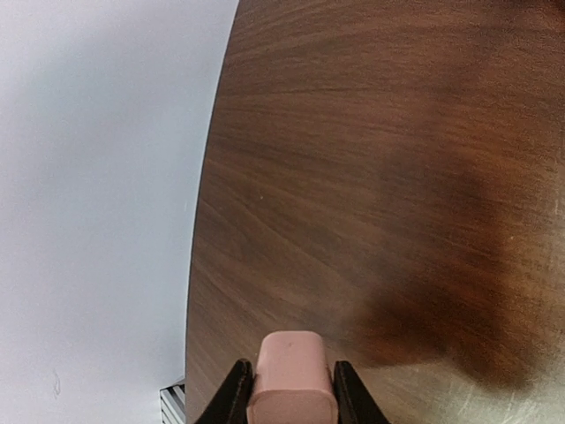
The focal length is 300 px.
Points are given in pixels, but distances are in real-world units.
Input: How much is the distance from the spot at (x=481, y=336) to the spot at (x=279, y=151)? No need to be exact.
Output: Around 5 inches.
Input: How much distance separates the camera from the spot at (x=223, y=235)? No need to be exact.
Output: Estimated at 8 inches.
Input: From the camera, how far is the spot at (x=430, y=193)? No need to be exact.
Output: I'd estimate 4 inches.
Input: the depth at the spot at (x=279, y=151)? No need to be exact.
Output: 7 inches or so.
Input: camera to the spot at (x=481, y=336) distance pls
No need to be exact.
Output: 4 inches or so.
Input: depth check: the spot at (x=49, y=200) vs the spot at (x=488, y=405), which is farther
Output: The spot at (x=49, y=200) is the farther one.
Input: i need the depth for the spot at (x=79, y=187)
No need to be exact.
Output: It's roughly 8 inches from the lens.
